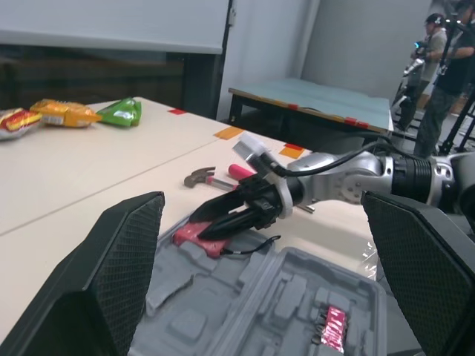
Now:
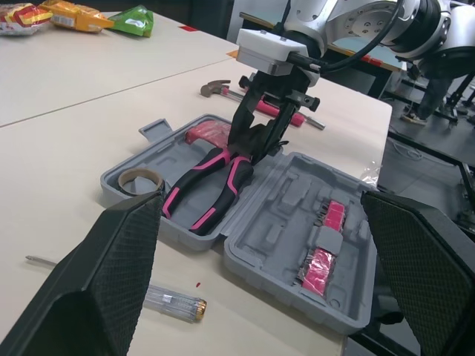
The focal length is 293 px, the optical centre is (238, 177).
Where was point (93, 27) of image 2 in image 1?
[81, 123]
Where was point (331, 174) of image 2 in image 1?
[327, 269]
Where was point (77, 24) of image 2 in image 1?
[66, 121]
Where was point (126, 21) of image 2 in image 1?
[114, 114]
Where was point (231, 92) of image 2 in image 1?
[216, 180]
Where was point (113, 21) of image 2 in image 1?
[102, 114]
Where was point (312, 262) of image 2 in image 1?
out of view
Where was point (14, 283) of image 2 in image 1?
out of view
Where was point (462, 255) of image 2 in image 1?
on the gripper
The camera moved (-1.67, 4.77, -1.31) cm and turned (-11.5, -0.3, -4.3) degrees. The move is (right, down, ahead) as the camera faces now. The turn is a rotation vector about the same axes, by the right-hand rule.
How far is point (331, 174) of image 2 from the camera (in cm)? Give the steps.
In image 1: (327, 269)
Lens distortion: small
With the camera's turn undone = (327, 269) rotated by (11.5, 0.3, 4.3) degrees = (320, 214)
Shift in y = 214 - 174 = 40 px
Pixels from centre = 214 - 177 = 37 px
Depth = (focal length * move down - pixels from centre * move ahead) / shift = (293 * 4.77 - 37 * (-1.31)) / 40 = (1397.61 - (-48.47)) / 40 = 1446.08 / 40 = 36.2 cm
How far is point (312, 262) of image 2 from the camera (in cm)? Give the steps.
In image 1: out of view, so can't triangulate
Depth ~ 23.9 cm
